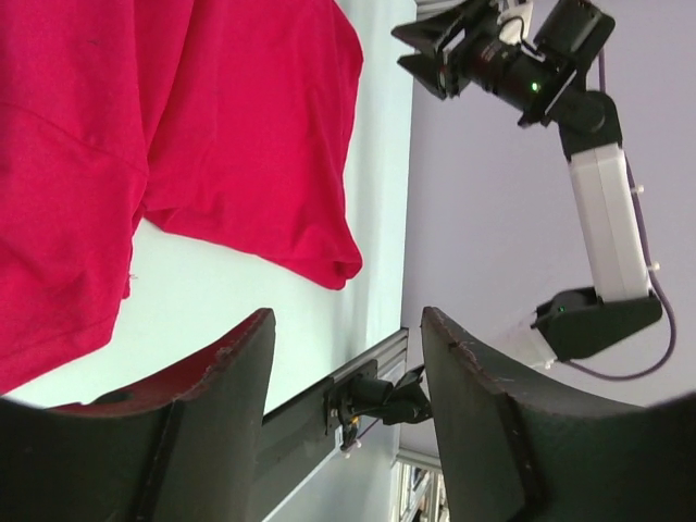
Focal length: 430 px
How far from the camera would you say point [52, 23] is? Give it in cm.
24.7
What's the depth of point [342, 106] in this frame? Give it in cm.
58.5
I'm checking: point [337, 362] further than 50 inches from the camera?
No
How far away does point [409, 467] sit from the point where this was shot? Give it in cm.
112.9
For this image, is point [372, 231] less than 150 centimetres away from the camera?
Yes
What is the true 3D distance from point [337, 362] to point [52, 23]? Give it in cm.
54.6
